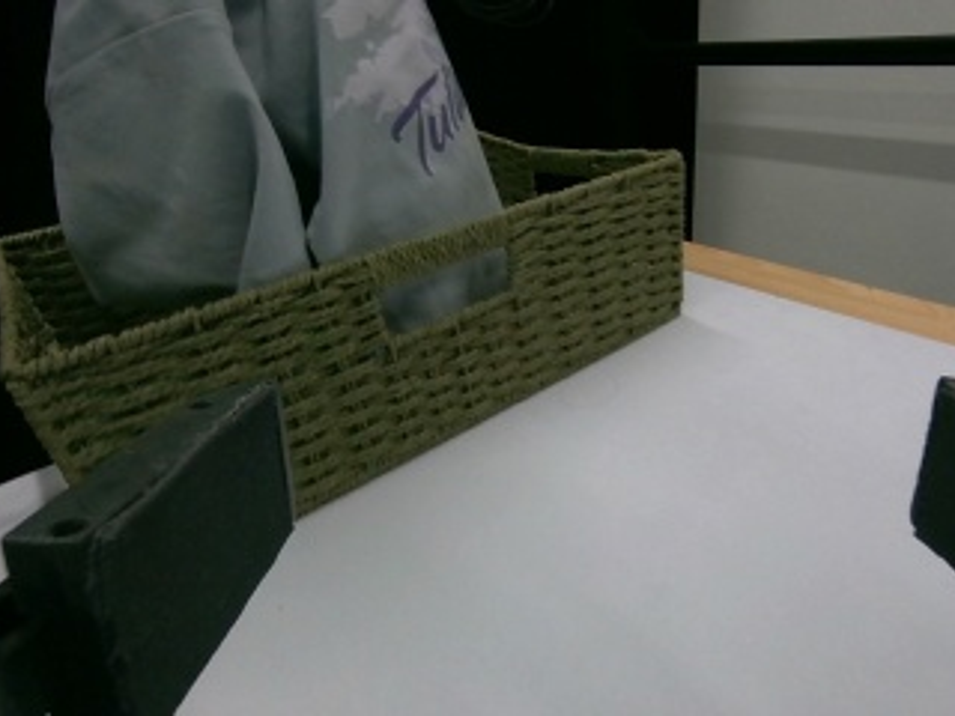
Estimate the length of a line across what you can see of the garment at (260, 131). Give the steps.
Real size ≈ 19.5 cm
Edge pixels: (51, 156), (466, 107)
Size in the image = √((466 - 51)² + (156 - 107)²) = 418 px
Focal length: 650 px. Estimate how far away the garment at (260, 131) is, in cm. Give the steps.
Distance = focal length × real size / size in the image = 650 × 19.5 / 418 = 30.3 cm
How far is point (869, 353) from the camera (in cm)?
40.8
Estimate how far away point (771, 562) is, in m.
0.275
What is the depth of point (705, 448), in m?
0.345
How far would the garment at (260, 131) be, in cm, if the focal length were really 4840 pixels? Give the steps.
Distance = focal length × real size / size in the image = 4840 × 19.5 / 418 = 225.8 cm
